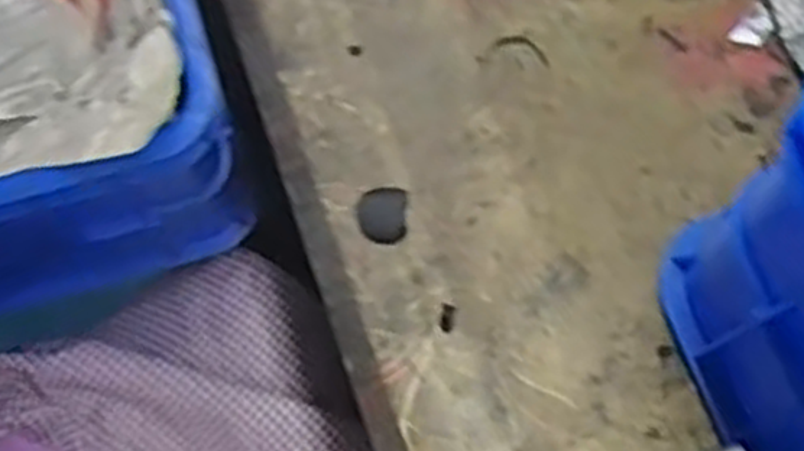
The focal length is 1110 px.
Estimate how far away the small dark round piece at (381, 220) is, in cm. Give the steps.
Edge pixels: (382, 186), (382, 245)
Physical span ~ 2.7 cm
Apparent span = 245 - 186 = 59 px
Depth = focal length * physical span / apparent span = 1110 * 2.7 / 59 = 50.8 cm
